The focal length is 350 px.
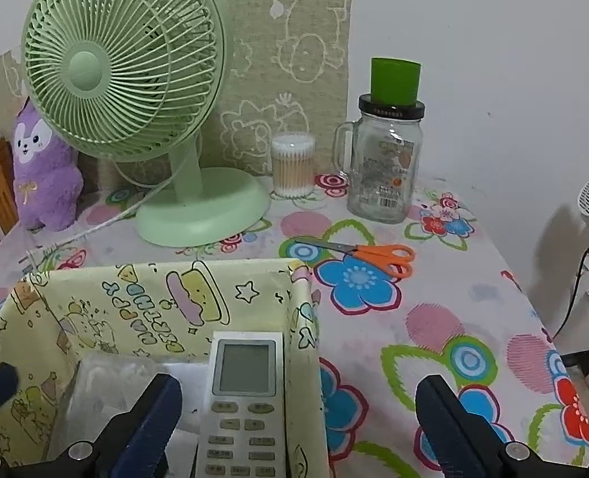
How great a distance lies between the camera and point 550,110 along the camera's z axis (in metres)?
0.45

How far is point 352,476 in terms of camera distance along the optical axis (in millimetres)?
175

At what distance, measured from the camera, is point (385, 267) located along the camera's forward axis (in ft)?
1.11

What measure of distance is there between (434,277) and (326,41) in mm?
332

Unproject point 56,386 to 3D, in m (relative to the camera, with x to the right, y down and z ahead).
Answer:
(-0.177, 0.101, 0.193)

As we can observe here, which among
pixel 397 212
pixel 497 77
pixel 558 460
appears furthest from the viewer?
pixel 497 77

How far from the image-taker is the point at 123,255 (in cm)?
36.6

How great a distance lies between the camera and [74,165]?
0.42 meters

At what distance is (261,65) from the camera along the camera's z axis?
0.43m

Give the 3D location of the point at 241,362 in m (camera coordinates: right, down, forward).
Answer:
(-0.031, 0.071, 0.190)

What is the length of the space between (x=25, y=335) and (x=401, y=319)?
29.3 cm

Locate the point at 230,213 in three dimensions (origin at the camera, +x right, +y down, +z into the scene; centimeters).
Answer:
(-7.3, -3.0, 39.2)

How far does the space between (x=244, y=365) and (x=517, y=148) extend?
0.56 metres

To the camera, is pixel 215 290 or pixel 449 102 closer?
pixel 215 290

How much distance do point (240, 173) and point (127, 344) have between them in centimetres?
30.4

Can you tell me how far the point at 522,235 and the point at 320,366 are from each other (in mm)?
579

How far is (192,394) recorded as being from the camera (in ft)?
0.71

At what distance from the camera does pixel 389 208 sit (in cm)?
38.7

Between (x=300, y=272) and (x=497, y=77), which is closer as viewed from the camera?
(x=300, y=272)

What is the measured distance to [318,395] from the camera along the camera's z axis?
126mm

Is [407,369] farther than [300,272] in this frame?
Yes

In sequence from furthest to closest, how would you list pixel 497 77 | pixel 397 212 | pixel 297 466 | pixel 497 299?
pixel 497 77 > pixel 397 212 > pixel 497 299 > pixel 297 466

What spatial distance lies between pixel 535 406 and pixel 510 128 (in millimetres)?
453
